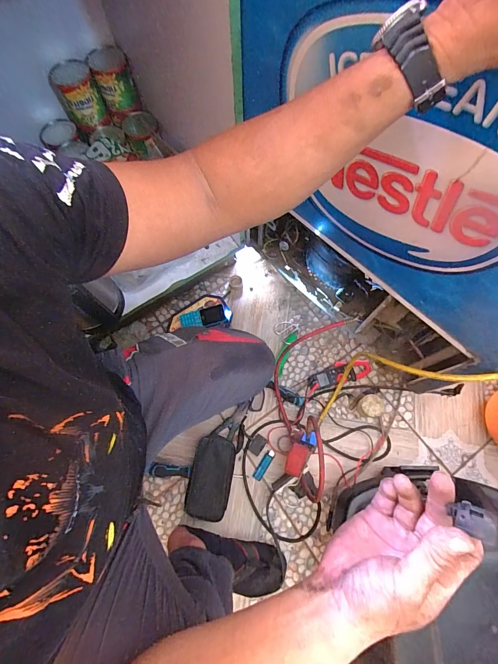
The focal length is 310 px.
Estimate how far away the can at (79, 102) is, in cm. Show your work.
Endpoints: (59, 62), (95, 129)
Real size ≈ 21.0 cm
Size in pixels = √((95 - 59)² + (129 - 62)²) = 76 px
Distance = focal length × real size / size in pixels = 310 × 21.0 / 76 = 85.7 cm
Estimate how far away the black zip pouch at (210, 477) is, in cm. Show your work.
Endpoints: (219, 434), (202, 520)
Real size ≈ 21.7 cm
Size in pixels = √((219 - 202)² + (520 - 434)²) = 88 px
Distance = focal length × real size / size in pixels = 310 × 21.7 / 88 = 76.4 cm
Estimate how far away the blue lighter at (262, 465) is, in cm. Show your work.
Endpoints: (272, 449), (255, 479)
Real size ≈ 8.8 cm
Size in pixels = √((272 - 255)² + (479 - 449)²) = 34 px
Distance = focal length × real size / size in pixels = 310 × 8.8 / 34 = 80.2 cm
